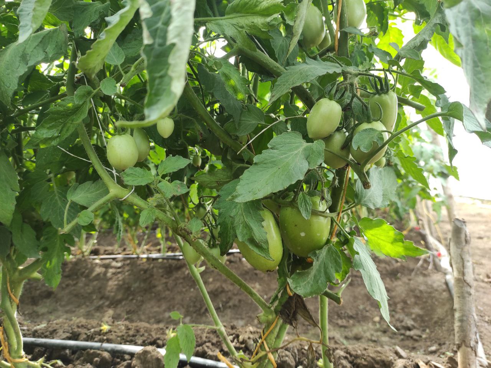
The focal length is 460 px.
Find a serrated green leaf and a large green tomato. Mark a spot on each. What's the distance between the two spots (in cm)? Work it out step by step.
Serrated green leaf: at (279, 166), depth ≈ 44.2 cm
Large green tomato: at (304, 229), depth ≈ 52.7 cm
Difference in the image plane ≈ 7.7 cm
Depth difference = 52.7 - 44.2 = 8.5 cm
Total distance = sqrt(difference in the image plane^2 + depth difference^2) = sqrt(7.7^2 + 8.5^2) = 11.5 cm
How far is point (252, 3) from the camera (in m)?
0.442
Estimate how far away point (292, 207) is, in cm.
53.3
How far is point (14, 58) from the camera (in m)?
0.458
